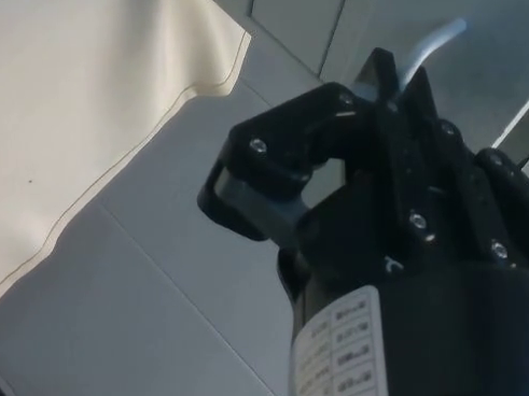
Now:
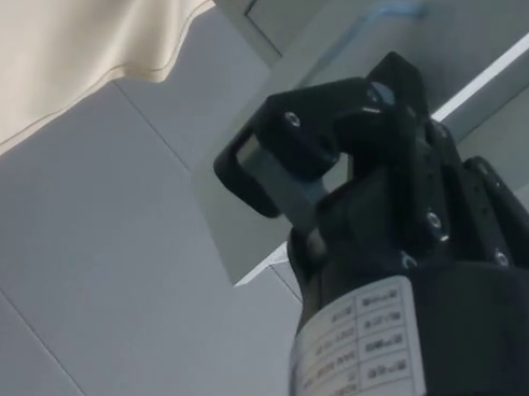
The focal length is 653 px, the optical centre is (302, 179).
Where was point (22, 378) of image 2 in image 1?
[212, 374]
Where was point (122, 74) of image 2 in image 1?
[194, 94]
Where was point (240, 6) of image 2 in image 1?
[242, 7]
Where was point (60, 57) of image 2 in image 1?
[115, 93]
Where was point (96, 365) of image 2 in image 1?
[273, 358]
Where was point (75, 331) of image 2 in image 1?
[251, 328]
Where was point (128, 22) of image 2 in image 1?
[169, 47]
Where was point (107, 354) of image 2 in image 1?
[281, 348]
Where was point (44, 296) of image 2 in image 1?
[221, 298]
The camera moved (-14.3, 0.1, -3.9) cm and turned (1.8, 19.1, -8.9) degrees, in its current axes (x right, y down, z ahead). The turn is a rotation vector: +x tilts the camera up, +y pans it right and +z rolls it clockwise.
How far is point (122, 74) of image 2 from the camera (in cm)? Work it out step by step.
Match in image 1: (194, 94)
Lens distortion: small
Corrected for the turn = (194, 94) rotated by (-1.8, -19.1, 8.9) degrees = (-35, 70)
Shift in x = -35 − 122 = -157 px
Pixels from centre = -35 − 302 = -337 px
Depth = (focal length × move right − pixels from centre × move ahead) ÷ shift = (653 × (-14.3) − (-337) × (-3.9)) ÷ (-157) = (-9337.9 − 1314.3) ÷ (-157) = -10652.2 ÷ (-157) = 67.8 cm
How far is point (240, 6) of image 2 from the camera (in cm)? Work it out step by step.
Match in image 1: (242, 7)
Lens distortion: small
Corrected for the turn = (242, 7) rotated by (-1.8, -19.1, 8.9) degrees = (38, -10)
Shift in x = 38 − 240 = -202 px
Pixels from centre = 38 − 302 = -264 px
Depth = (focal length × move right − pixels from centre × move ahead) ÷ shift = (653 × (-14.3) − (-264) × (-3.9)) ÷ (-202) = (-9337.9 − 1029.6) ÷ (-202) = -10367.5 ÷ (-202) = 51.3 cm
